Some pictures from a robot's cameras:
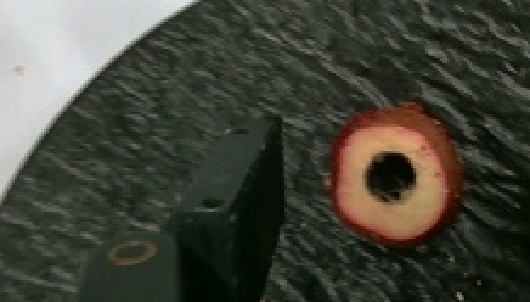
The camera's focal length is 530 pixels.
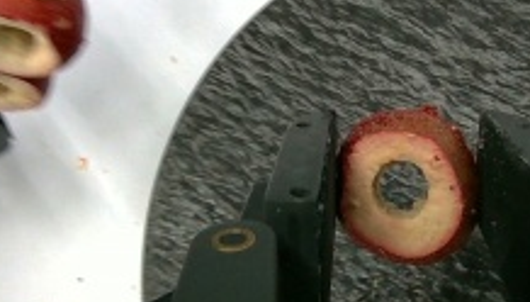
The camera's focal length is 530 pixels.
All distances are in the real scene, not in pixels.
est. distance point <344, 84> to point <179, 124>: 6 centimeters
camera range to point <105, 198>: 25 centimeters
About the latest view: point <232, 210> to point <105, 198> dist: 7 centimeters
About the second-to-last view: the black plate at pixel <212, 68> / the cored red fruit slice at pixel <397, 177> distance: 6 centimeters
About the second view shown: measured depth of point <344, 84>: 19 centimeters
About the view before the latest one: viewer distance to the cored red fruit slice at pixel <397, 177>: 11 centimeters
